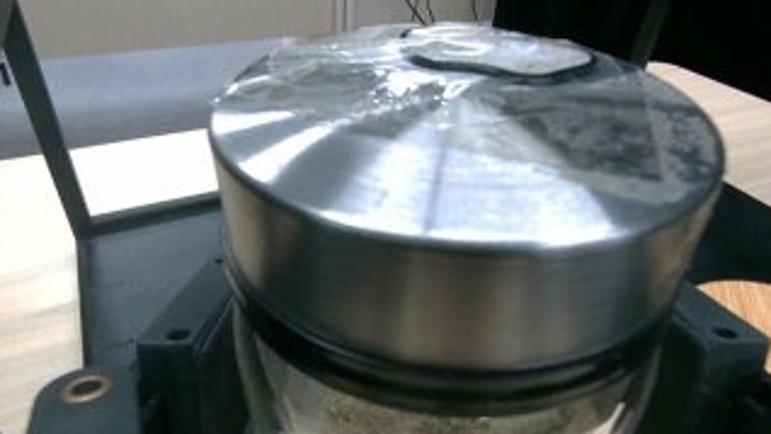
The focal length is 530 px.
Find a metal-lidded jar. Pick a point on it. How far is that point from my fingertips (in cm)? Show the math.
Where the fingertips would meet: pixel (430, 271), depth ~ 11.2 cm
Metal-lidded jar: pixel (471, 173), depth ~ 5.2 cm
Forward = object depth - fingertip depth = 5.2 - 11.2 = -6.0 cm
Right of the fingertips ~ -0.2 cm
Down from the fingertips ~ -1.3 cm
Total distance = sqrt(forward**2 + right**2 + down**2) = sqrt((-6.0)**2 + (-0.2)**2 + (-1.3)**2) = 6.1 cm
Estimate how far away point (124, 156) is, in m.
0.371
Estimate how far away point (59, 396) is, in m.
0.064
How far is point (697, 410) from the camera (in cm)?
7.1
